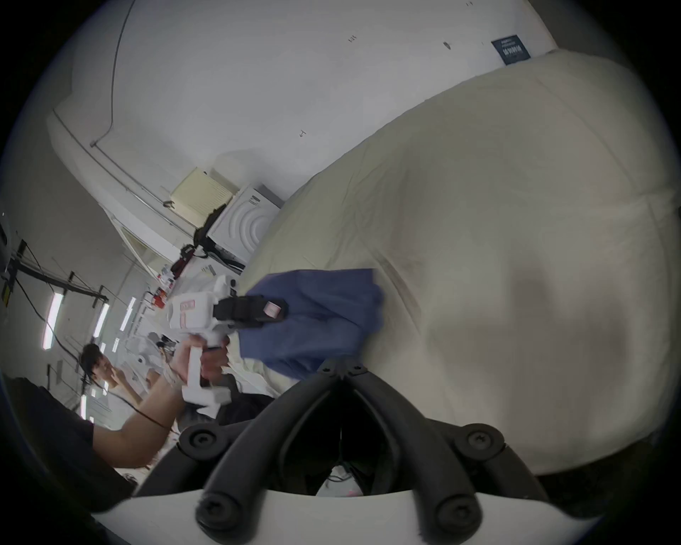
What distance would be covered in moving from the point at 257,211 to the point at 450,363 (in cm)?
154.9

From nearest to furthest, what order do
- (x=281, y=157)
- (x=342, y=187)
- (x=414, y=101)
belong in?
1. (x=342, y=187)
2. (x=414, y=101)
3. (x=281, y=157)

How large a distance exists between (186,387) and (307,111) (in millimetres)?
1326

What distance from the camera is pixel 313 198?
2.778ft

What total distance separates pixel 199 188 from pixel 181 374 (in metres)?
1.624

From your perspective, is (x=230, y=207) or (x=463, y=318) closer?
(x=463, y=318)

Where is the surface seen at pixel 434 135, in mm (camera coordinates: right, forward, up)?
(237, 397, 349)

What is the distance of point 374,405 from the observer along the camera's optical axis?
0.216ft

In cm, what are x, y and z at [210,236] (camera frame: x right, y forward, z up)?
(-85.3, 113.3, 24.2)

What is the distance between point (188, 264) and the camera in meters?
1.003

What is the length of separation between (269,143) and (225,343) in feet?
4.505

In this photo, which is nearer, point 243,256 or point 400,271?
point 400,271

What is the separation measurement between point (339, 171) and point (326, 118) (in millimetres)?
464

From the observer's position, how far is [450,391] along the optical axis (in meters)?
0.148

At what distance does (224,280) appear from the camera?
1.062 feet

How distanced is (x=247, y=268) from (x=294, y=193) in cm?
63.3

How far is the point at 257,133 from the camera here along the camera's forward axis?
1110 mm

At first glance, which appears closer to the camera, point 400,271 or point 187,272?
point 400,271

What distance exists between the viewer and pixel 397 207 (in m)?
0.353

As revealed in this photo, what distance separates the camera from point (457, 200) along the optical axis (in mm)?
253

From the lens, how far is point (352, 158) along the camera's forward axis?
2.677ft

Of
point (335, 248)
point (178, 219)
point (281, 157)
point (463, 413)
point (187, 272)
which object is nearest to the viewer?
point (463, 413)

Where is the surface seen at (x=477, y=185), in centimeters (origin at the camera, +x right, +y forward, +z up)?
(20.2, 23.5, 12.9)
